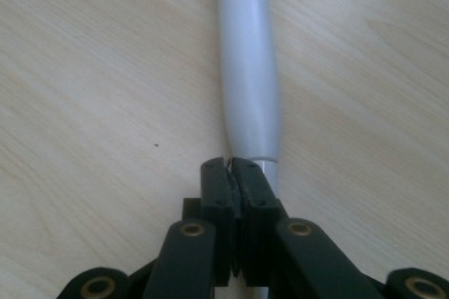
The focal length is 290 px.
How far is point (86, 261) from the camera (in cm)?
11.4
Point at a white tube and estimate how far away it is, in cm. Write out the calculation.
Location: (250, 74)
Edge pixels: (223, 98), (279, 95)
Size in the image = √((279 − 223)² + (98 − 95)²) = 56 px
Actual size ≈ 2.6 cm
Distance = focal length × actual size ÷ size in the image = 290 × 2.6 ÷ 56 = 13.5 cm
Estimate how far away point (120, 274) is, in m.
0.059
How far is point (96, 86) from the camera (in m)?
0.140
